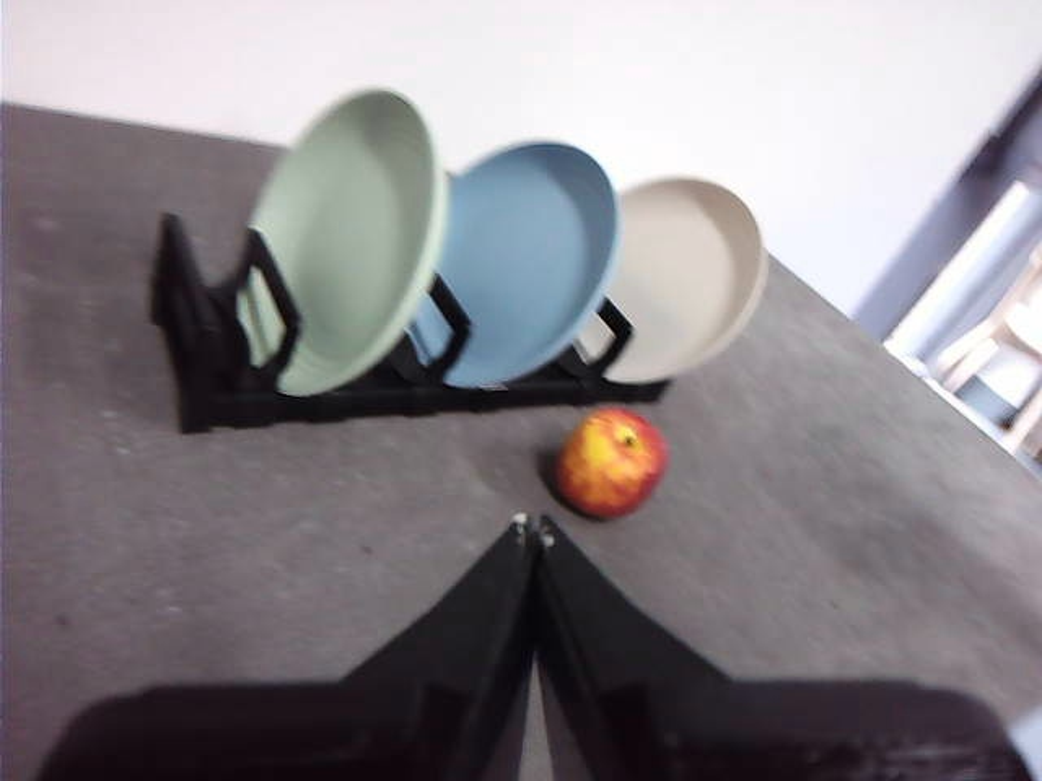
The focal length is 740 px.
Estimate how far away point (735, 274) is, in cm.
61.3
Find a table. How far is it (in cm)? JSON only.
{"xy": [197, 539], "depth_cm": 38.5}
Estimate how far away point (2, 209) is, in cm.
52.7
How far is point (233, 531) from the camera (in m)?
0.397
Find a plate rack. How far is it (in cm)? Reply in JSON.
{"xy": [204, 349], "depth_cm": 40.8}
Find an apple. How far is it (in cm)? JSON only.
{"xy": [611, 464], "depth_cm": 47.4}
